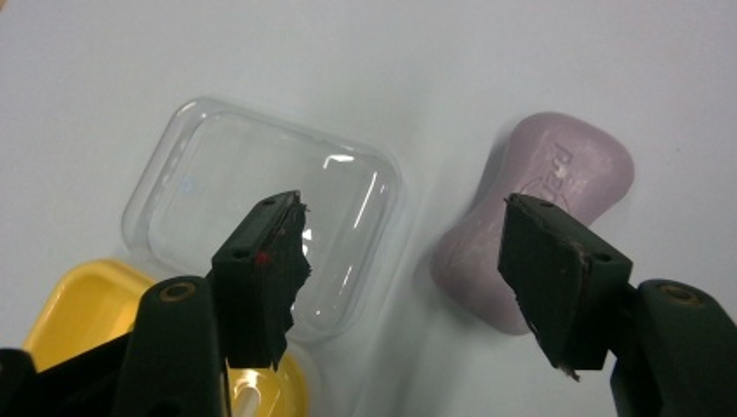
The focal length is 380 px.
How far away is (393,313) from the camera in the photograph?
0.17 metres

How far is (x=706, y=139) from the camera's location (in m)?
0.17

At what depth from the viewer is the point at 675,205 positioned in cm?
16.4

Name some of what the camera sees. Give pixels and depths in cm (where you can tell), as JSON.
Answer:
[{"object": "clear plastic lid", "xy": [261, 174]}, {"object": "yellow soap dish", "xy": [86, 304], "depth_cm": 17.9}]

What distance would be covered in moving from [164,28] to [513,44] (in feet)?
0.71

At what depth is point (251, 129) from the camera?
0.699 feet

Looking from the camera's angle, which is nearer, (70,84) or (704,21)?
(704,21)

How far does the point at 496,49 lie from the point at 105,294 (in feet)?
0.77

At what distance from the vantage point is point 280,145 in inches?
8.16

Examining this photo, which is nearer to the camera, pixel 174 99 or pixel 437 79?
pixel 437 79

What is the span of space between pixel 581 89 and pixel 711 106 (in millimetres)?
55

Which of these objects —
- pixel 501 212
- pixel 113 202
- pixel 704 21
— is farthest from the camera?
pixel 113 202

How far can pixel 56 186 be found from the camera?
0.23 m

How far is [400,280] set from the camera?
0.585 ft

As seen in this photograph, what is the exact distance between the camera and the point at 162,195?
0.21 metres

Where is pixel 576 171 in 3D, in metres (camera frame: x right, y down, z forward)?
(0.080, -0.015, 0.145)

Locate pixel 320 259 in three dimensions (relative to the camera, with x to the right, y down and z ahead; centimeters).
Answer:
(-2.4, 2.5, 18.8)

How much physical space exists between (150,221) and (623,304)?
222 millimetres
